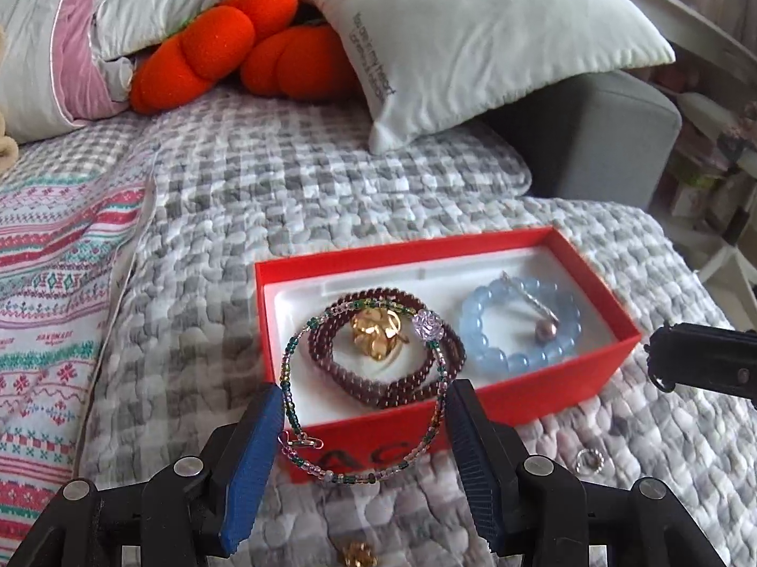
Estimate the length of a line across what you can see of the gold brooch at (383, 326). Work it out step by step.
Physical size: about 2.4 cm
Opposite edges: (357, 346), (398, 316)
Apparent size = sqrt((398 - 357)^2 + (346 - 316)^2) = 51 px
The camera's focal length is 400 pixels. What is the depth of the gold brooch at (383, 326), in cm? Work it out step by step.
Depth = focal length * physical size / apparent size = 400 * 2.4 / 51 = 18.8 cm
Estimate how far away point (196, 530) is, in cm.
6.1
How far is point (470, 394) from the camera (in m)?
0.110
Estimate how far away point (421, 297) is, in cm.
21.0
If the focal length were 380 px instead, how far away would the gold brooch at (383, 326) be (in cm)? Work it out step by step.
Depth = focal length * physical size / apparent size = 380 * 2.4 / 51 = 17.9 cm
